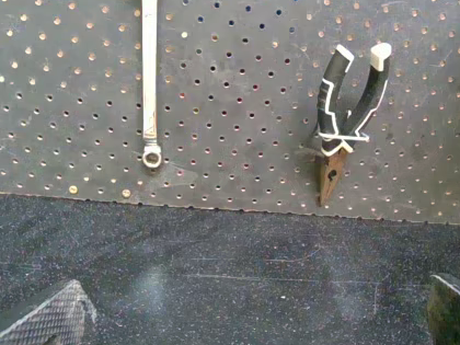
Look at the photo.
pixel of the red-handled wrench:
not visible
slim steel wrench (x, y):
x=150, y=69
